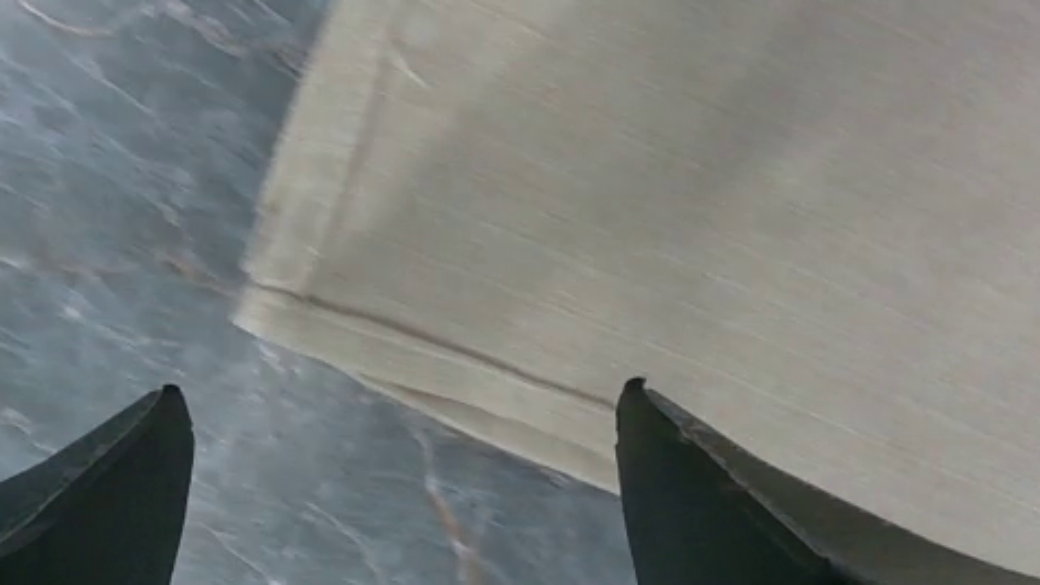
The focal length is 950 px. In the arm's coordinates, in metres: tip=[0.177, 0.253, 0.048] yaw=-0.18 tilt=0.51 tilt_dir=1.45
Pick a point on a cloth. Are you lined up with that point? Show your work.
Cloth: at (823, 102)
Going straight down, the gripper lands at: (411, 306)
Gap right in the picture: about 0.074 m
Gap up in the picture: about 0.042 m
Picture right, in the arm's axes = (cos(yaw), sin(yaw)) = (cos(-0.18), sin(-0.18)) = (0.984, -0.179)
Picture up, in the arm's axes = (-sin(yaw), cos(yaw)) = (0.179, 0.984)
Move = gap right * picture right + gap up * picture up = 0.074 * (0.984, -0.179) + 0.042 * (0.179, 0.984) = (0.080, 0.028) m
Target = tip + move = (0.177, 0.253) + (0.080, 0.028) = (0.257, 0.281) m
Length of the move = sqrt(0.080^2 + 0.028^2) = 0.085 m
Lined up (within 0.02 m)? 0.085 >= 0.02, so no
